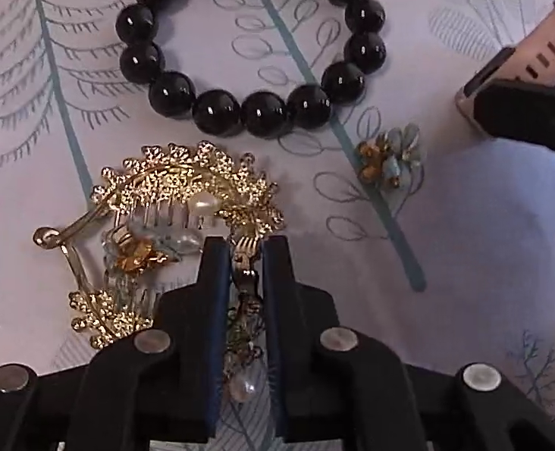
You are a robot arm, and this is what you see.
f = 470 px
(1) For this image, determine the depth of the point at x=401, y=331. Measure in cm. Tell me briefly.
Solution: Somewhere near 14.9cm.
(2) Less than 30cm between the lens and the gold hair comb at x=177, y=204?
Solution: yep
(3) distance camera the small flower brooch at x=393, y=158
Measure in cm. Tell me briefly.
Solution: That's 14.7cm.
(4) What's the distance to the point at x=297, y=101 from the camera position in cm? Tell me briefly.
Solution: Roughly 14.5cm from the viewpoint.
